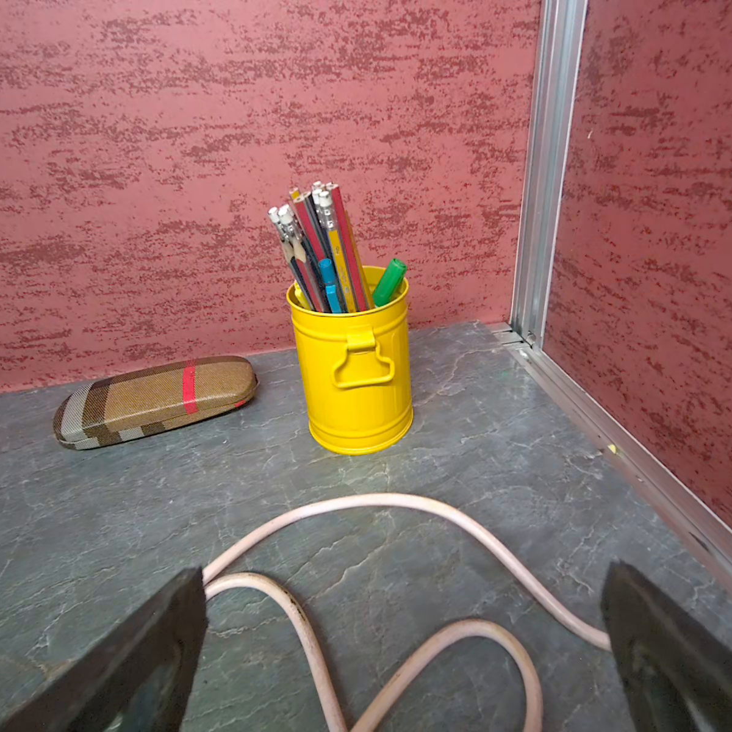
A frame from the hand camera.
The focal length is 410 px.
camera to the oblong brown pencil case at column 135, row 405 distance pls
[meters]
0.343
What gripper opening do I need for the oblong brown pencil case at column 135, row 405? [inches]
2.2
